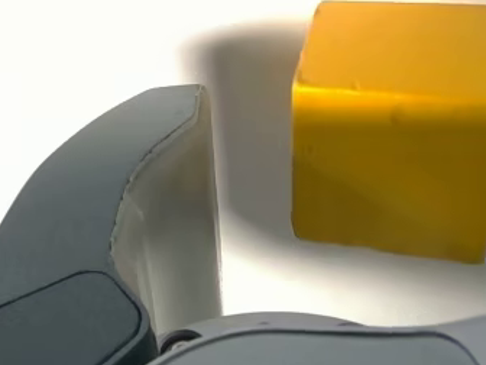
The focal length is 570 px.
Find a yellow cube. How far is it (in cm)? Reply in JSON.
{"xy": [404, 133], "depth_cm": 10.0}
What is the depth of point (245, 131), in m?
0.165
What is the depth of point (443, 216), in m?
0.108
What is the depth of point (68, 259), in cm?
7.7
